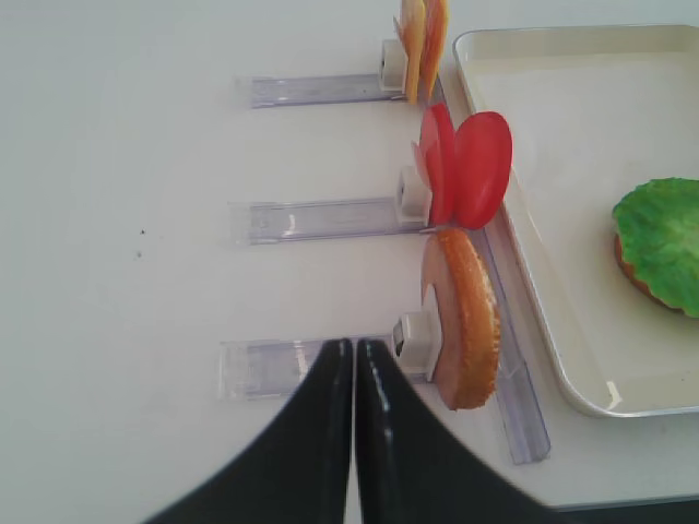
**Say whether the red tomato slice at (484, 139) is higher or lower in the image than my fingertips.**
In the image, the red tomato slice at (484, 139) appears higher than the fingertips.

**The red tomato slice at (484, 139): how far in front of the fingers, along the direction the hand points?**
I'd say 0.238 metres.

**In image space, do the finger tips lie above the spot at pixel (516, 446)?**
Yes.

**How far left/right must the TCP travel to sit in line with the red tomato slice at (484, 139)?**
Something like 0.087 metres right.

